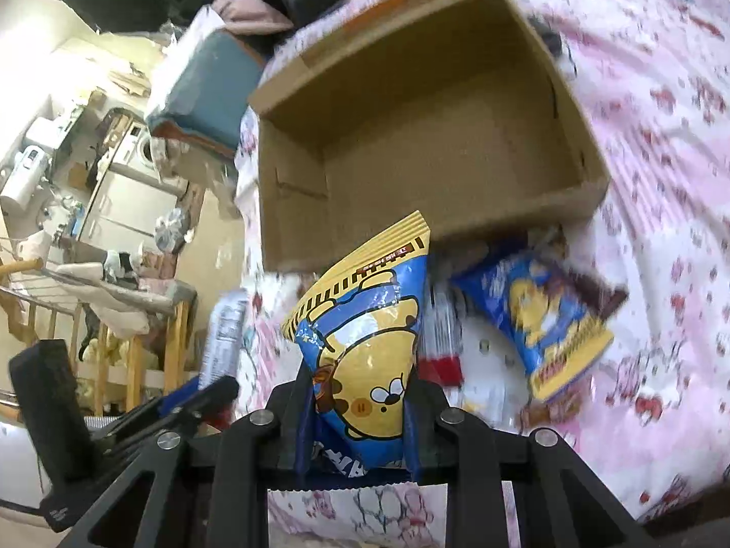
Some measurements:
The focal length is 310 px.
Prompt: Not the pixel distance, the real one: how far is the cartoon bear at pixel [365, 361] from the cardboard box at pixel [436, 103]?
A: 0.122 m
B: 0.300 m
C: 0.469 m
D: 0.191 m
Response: B

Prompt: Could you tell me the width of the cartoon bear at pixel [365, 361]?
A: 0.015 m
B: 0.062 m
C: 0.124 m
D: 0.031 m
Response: D

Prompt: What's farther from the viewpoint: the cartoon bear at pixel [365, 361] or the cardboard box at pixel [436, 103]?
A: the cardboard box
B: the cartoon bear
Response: A

